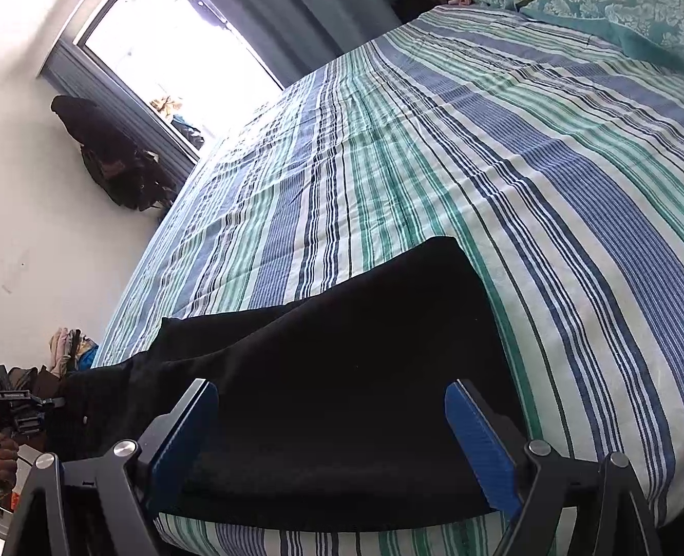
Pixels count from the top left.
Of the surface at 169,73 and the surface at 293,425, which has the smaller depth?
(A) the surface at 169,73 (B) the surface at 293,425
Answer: (B)
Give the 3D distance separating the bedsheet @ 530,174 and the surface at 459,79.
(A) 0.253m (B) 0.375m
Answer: (B)
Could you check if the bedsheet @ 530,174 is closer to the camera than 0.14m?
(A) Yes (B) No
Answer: (B)
